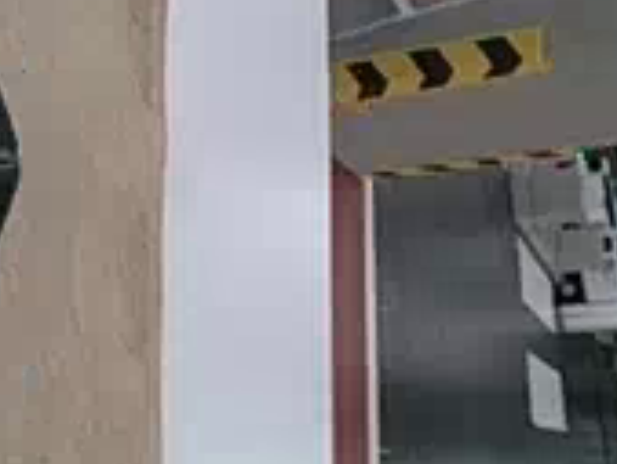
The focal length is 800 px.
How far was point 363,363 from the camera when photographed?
298.7 cm

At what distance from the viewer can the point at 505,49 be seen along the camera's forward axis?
2119 mm

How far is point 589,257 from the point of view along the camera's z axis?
27.510 feet

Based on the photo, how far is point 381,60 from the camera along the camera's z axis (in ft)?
7.395

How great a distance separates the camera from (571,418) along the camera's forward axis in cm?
827.9

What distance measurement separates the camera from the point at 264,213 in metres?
0.433

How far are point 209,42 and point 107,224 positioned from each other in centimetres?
13.5

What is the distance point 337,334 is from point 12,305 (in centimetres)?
257.0

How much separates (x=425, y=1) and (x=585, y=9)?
1.379 feet

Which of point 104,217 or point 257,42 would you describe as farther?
point 257,42

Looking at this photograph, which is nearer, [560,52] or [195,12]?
[195,12]

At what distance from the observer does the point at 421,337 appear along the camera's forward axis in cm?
376.2

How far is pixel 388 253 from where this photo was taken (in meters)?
3.432

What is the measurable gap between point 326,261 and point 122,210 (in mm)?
214

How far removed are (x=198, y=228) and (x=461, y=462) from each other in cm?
404.0

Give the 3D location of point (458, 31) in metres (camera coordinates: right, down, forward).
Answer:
(0.413, -0.559, 2.170)

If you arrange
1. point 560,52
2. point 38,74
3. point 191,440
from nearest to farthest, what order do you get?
point 38,74, point 191,440, point 560,52

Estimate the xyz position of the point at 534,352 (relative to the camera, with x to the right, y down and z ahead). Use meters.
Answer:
(1.863, 0.981, 6.743)

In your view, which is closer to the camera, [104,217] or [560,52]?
[104,217]

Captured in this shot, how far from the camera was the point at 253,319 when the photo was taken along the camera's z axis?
0.411 meters

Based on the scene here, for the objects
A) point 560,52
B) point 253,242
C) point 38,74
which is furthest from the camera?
point 560,52

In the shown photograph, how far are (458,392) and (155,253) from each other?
4.119m

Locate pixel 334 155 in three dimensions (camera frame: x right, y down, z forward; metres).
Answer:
(0.087, -0.277, 2.816)
